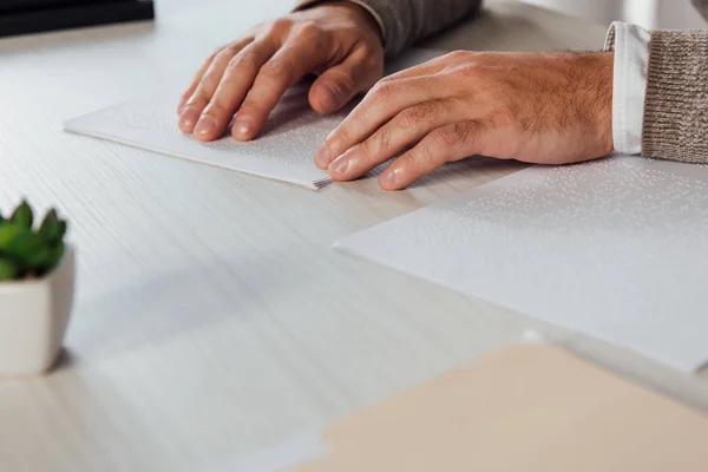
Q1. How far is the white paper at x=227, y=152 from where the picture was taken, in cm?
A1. That's 100.8 cm.

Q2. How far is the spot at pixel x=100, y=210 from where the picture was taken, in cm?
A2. That's 91.7 cm.

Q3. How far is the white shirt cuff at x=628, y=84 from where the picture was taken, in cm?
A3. That's 100.2 cm.

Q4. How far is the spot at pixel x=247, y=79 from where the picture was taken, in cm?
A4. That's 106.3 cm.

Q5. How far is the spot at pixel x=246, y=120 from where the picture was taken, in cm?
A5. That's 103.5 cm.

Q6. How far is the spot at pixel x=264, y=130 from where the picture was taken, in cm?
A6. That's 105.2 cm.

